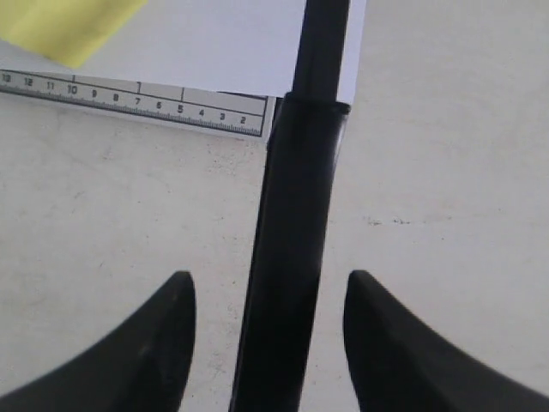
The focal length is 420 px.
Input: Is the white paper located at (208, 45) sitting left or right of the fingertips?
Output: left
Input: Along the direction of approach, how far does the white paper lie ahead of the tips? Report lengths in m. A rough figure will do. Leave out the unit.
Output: 0.11
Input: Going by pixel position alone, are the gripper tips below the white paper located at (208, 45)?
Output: yes
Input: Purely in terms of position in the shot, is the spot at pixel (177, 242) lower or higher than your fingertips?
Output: higher
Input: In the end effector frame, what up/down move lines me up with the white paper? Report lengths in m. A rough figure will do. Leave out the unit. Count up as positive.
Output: 0.07
